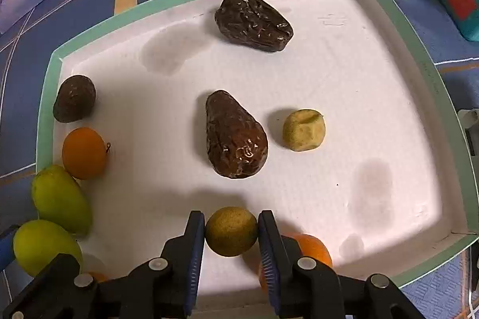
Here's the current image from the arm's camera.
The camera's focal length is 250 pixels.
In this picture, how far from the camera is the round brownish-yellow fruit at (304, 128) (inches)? 4.9 in
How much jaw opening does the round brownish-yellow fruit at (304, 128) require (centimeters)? 2.4 cm
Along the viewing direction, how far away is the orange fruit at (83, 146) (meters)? 0.140 m
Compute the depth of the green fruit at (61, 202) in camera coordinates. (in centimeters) 12.6 cm
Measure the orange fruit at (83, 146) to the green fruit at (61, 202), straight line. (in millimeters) 39 mm
